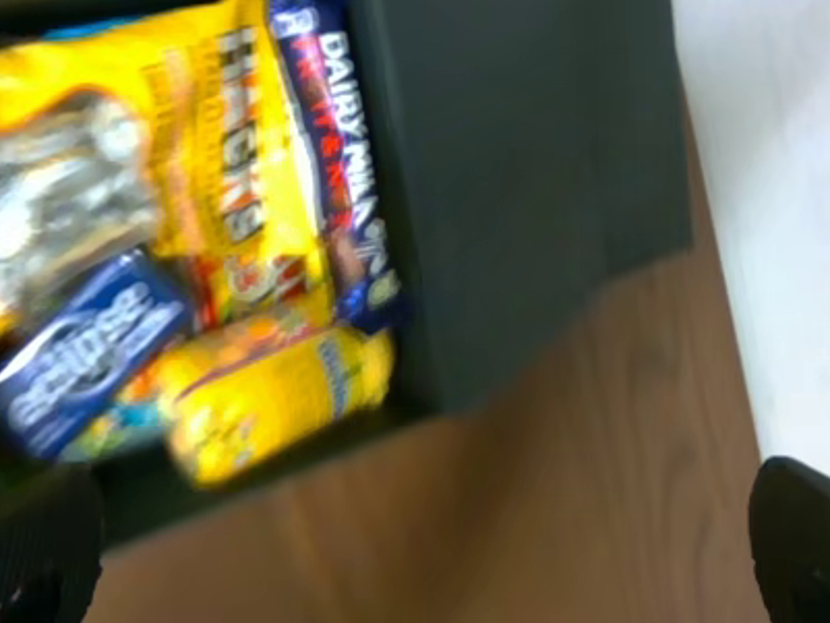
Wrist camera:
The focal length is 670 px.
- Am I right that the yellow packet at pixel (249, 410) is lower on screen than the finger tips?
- No.
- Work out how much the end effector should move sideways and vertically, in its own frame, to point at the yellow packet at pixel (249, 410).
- 65 mm left; 87 mm down.
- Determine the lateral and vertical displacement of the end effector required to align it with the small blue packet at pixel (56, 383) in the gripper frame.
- 135 mm left; 72 mm down.
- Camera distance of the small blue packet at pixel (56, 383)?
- Roughly 249 mm.
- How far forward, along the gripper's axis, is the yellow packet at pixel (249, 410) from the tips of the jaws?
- Roughly 140 mm.
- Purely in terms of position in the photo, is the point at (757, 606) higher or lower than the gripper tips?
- Lower.
